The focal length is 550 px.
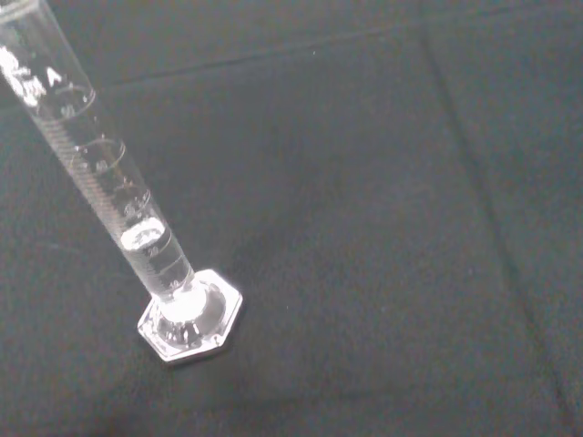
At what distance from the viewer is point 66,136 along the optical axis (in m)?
0.218

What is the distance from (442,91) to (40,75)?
0.312 metres

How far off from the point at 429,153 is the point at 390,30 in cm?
17.7

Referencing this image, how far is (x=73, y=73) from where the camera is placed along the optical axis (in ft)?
0.684

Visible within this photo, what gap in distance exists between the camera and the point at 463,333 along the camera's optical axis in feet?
0.941

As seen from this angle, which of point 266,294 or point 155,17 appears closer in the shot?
point 266,294

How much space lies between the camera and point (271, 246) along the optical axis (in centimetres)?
35.4

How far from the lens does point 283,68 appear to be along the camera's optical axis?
499mm

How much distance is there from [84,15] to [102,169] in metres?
0.516

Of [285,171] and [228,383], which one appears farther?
[285,171]

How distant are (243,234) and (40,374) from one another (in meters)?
0.144

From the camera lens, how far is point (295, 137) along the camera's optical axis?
1.402 feet

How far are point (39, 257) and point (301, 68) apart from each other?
265mm

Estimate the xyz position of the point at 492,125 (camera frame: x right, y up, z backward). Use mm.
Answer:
(139, 66, -393)

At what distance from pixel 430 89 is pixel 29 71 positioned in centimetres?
31.4

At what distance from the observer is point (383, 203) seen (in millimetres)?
361

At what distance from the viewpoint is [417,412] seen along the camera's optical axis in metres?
0.263

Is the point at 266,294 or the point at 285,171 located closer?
the point at 266,294

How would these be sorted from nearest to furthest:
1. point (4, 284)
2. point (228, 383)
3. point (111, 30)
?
point (228, 383) → point (4, 284) → point (111, 30)

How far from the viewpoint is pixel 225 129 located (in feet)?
1.482

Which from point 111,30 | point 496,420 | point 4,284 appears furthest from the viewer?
point 111,30

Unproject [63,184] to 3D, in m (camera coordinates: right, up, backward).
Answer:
(-0.182, 0.028, -0.443)

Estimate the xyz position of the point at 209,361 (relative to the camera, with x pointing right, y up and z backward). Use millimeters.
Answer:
(-46, -78, -304)
